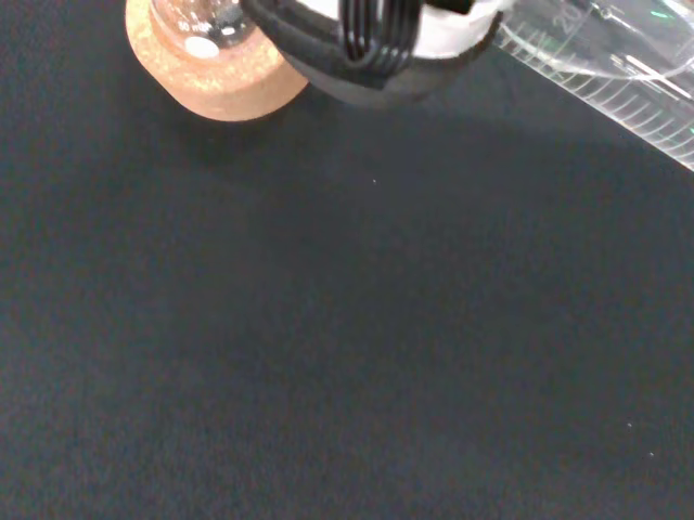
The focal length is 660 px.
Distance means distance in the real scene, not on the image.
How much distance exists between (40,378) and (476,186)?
0.199 metres

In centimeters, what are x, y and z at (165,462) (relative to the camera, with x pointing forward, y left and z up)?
(26.8, 7.4, -8.1)

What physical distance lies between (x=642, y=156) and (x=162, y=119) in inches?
7.97

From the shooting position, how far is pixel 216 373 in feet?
0.892

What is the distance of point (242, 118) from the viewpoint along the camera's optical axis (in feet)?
0.940

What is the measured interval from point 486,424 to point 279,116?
154mm

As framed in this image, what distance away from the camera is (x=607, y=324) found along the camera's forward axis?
0.838ft

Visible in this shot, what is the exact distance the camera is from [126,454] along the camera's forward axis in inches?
10.66

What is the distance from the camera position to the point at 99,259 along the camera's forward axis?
28.7 cm

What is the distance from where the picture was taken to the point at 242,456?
0.265 m

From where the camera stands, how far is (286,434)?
264 millimetres

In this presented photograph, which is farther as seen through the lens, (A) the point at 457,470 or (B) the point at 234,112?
(B) the point at 234,112

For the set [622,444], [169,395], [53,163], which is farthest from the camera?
[53,163]

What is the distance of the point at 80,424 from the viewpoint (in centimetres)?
27.5

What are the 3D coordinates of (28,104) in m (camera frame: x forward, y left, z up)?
(0.306, 0.147, 0.072)

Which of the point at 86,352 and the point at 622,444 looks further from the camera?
the point at 86,352

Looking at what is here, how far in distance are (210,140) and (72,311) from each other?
0.310 ft

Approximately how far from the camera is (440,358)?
0.261 metres

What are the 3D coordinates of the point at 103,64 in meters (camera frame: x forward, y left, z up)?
(0.304, 0.112, 0.090)

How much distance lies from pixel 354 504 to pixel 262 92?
16.7cm

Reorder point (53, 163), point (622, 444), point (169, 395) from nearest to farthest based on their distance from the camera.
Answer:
point (622, 444) → point (169, 395) → point (53, 163)

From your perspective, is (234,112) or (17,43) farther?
(17,43)

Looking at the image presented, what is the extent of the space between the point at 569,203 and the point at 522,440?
0.311ft
